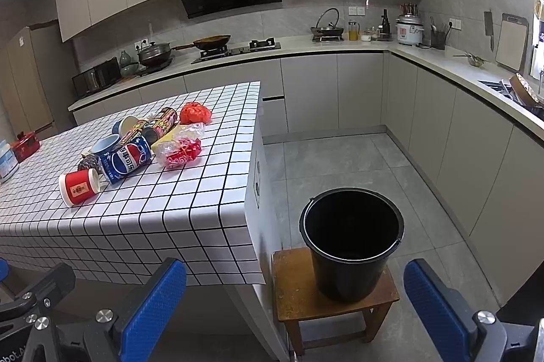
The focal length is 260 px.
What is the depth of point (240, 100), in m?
0.75
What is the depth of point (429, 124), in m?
1.49
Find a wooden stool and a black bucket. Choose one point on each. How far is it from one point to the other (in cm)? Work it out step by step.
Wooden stool: pixel (299, 297), depth ≈ 71.4 cm
Black bucket: pixel (351, 228), depth ≈ 73.2 cm
Difference across the image ≈ 25.1 cm
Depth difference = 73.2 − 71.4 = 1.8 cm
Straight-line distance = √(difference across the image² + depth difference²) = √(25.1² + 1.8²) = 25.2 cm
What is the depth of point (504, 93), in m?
0.89
